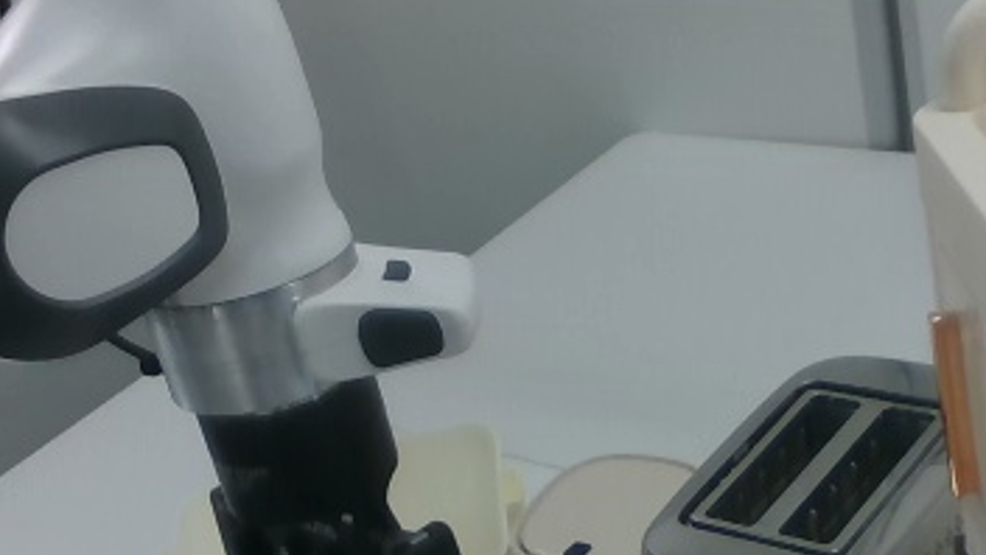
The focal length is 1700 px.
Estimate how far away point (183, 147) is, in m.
0.587
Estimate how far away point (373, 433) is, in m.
0.692
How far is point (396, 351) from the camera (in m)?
0.657
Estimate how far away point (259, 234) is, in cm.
63.1
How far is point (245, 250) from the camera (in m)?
0.630
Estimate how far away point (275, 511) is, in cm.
68.3
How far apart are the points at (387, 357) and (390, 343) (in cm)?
0.6
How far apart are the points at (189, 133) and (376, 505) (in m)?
0.176
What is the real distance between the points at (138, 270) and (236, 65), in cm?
8.5
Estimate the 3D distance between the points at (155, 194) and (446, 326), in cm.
12.6
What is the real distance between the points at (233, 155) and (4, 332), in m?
0.106
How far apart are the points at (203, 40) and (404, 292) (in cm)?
11.9
